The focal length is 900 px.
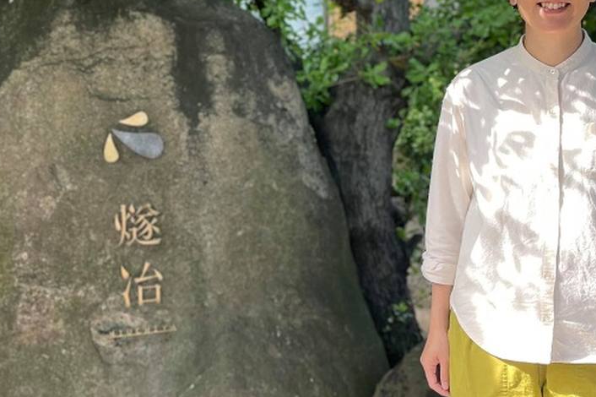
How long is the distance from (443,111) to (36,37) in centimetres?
189

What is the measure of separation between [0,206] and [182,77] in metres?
0.86

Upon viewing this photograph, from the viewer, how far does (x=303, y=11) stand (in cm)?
460

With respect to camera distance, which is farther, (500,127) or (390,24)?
(390,24)

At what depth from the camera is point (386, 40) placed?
405cm

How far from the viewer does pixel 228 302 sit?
3.55m

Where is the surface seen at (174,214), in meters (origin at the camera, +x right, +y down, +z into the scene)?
(-0.48, 0.06, 3.53)

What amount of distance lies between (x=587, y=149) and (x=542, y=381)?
1.85 feet

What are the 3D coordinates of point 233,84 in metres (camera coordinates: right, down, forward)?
(-0.26, -0.47, 3.68)

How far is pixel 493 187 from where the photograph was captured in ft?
7.19

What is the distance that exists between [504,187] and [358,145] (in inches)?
80.5

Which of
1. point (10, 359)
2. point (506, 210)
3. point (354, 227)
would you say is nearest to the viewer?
point (506, 210)

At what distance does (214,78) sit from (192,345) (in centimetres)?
106

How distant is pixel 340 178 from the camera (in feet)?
13.8

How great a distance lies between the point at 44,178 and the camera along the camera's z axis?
11.3 feet

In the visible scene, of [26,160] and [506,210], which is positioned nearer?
[506,210]

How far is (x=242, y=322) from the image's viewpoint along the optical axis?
11.6 ft

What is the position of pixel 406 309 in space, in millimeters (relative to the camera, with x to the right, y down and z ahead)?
(503, 513, 4218)

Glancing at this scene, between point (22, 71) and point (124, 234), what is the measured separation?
29.2 inches

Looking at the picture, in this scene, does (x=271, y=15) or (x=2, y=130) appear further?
(x=271, y=15)

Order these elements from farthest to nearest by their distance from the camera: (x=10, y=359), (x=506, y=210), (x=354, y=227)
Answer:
1. (x=354, y=227)
2. (x=10, y=359)
3. (x=506, y=210)

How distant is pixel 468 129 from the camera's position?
2237 mm

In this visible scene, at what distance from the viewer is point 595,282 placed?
2.12 meters
